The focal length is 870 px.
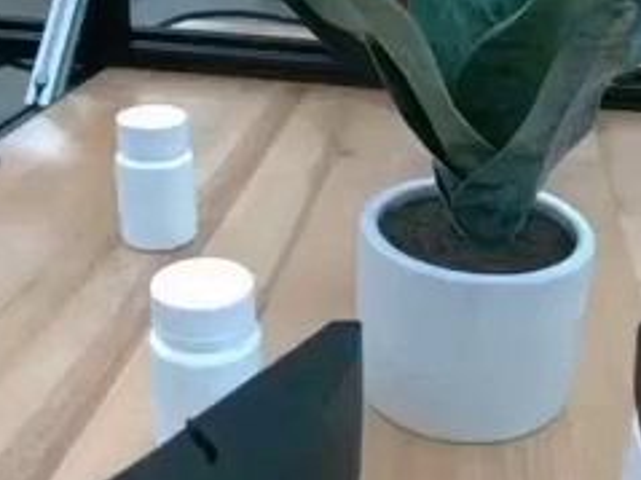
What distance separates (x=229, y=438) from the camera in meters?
0.073

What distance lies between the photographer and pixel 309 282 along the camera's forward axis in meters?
0.453

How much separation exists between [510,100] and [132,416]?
0.637ft

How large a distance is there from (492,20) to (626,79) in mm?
490

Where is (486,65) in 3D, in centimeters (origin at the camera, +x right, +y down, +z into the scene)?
(5.5, -5.8, 28.0)

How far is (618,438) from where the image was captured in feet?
1.126

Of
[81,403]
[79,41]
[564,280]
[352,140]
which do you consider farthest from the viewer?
[79,41]

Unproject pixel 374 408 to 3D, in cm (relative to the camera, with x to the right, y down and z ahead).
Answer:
(2.3, 6.9, 35.9)

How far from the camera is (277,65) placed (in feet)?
2.493

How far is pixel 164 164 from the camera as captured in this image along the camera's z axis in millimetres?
458

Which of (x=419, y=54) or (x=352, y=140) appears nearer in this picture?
(x=419, y=54)

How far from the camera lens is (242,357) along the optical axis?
0.305 m

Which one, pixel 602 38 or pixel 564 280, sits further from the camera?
pixel 564 280

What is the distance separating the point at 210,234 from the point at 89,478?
7.81 inches

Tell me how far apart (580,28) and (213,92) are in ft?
1.688

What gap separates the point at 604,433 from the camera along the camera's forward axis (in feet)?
1.138

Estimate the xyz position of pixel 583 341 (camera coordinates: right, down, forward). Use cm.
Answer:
(12.7, 4.9, 40.7)

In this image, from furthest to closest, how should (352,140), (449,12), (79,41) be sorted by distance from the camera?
1. (79,41)
2. (352,140)
3. (449,12)

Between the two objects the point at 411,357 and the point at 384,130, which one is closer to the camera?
the point at 411,357

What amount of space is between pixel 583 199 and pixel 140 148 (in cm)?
28.3

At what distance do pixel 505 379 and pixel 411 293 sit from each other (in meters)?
0.050

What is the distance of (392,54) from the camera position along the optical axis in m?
0.269

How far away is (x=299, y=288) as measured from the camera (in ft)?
1.467
